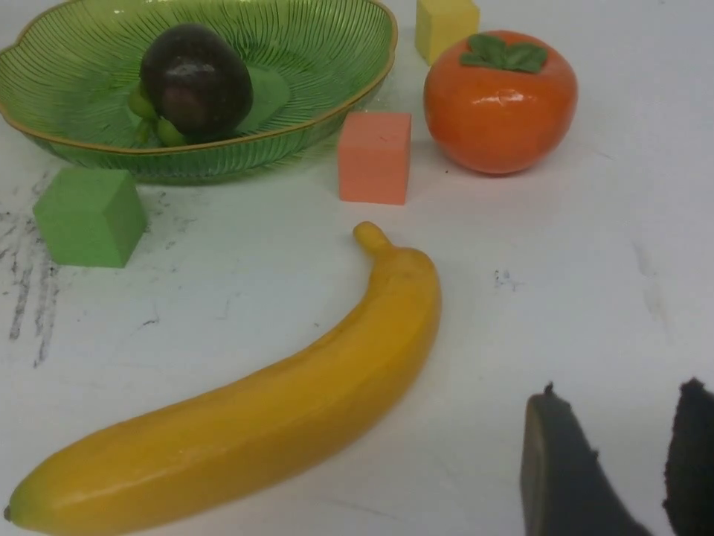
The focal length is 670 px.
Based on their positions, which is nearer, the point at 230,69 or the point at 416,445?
the point at 416,445

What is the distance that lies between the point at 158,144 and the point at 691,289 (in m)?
0.298

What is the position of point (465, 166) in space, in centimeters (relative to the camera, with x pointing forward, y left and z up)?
(36.2, -5.8, 5.4)

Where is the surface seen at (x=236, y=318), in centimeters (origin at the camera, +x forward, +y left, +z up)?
(30.1, 5.4, -2.2)

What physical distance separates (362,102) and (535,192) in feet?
0.351

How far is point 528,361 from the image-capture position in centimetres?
27.5

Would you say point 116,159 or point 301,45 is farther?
point 301,45

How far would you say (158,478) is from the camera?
21.2cm

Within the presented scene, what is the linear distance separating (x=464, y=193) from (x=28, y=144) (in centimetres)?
26.7

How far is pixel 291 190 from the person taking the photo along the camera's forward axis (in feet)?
1.213

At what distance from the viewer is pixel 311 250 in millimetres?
333

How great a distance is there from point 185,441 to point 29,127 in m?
0.221

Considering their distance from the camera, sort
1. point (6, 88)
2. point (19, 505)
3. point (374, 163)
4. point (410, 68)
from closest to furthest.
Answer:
point (19, 505) → point (374, 163) → point (6, 88) → point (410, 68)

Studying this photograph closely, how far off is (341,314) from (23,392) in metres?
0.135

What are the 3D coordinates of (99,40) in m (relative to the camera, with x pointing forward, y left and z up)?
(0.474, 0.179, 0.158)

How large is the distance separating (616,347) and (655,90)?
22.4 cm

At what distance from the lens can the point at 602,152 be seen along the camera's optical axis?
15.02 inches

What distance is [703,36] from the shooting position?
482 millimetres

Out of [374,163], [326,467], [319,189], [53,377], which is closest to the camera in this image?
[326,467]

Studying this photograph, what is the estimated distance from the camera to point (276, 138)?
1.134 feet

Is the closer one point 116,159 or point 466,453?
point 466,453

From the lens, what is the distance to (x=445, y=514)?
229 mm

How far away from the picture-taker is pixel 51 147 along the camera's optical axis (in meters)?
0.352
